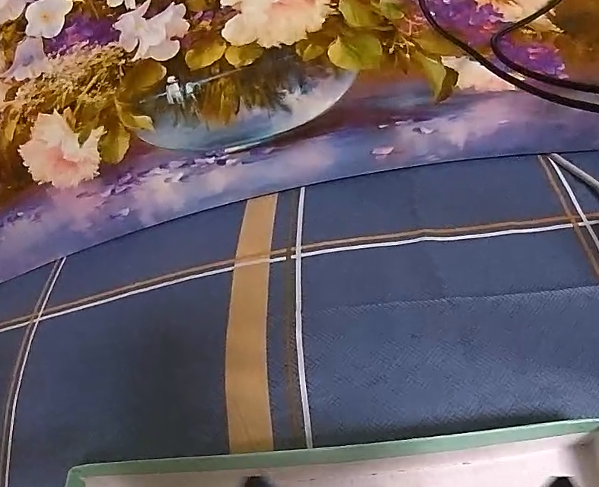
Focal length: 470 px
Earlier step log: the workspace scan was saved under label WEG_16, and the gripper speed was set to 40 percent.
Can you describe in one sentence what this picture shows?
A mat printed with a painterly floral scene lies on a dark blue cloth with white and tan stripes, with dark cords at the upper right and part of a green-rimmed, pale box or tray at the bottom.
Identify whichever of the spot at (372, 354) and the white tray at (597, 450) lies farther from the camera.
It would be the spot at (372, 354).
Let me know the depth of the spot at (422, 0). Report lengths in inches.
Approximately 11.3 inches.
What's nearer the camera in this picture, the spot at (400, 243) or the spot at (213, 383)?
Looks like the spot at (213, 383).
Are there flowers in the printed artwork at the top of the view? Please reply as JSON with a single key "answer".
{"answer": "yes"}
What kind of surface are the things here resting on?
They rest on a dark blue covering with crossing white and tan stripes.
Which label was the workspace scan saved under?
Label WEG_16
